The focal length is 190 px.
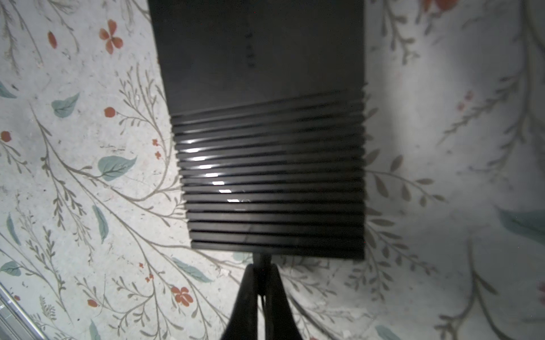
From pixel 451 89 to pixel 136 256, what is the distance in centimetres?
18.3

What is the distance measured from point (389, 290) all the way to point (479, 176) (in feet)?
0.192

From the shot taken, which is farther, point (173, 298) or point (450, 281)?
point (173, 298)

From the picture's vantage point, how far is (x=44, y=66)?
11.3 centimetres

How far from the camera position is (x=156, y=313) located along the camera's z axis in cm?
13.6

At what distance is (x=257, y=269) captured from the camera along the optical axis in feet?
0.276

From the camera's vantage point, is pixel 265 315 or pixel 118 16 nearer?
pixel 265 315

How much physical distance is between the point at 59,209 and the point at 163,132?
0.112 meters

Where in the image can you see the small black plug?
(261, 258)

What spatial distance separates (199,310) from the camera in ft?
0.409

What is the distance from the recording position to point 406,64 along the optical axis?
7.0 cm

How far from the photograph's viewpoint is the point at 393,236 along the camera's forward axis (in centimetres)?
8.4

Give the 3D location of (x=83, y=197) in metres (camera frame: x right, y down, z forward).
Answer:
(-0.122, 0.020, 0.129)

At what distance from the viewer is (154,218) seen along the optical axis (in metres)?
0.117

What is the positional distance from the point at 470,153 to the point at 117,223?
0.611 feet

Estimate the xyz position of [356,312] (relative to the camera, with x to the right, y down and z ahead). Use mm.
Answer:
(47, 70, 97)

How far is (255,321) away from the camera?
63mm

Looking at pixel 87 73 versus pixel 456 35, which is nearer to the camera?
pixel 456 35
